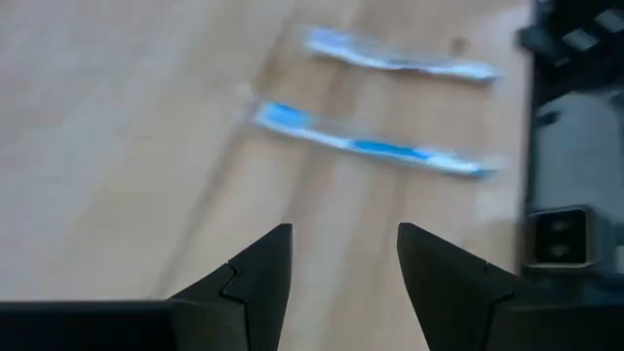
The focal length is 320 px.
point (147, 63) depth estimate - 19.0 cm
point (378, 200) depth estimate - 21.5 cm
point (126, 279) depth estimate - 15.6 cm
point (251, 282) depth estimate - 6.5 cm
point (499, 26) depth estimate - 32.1 cm
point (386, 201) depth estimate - 21.7 cm
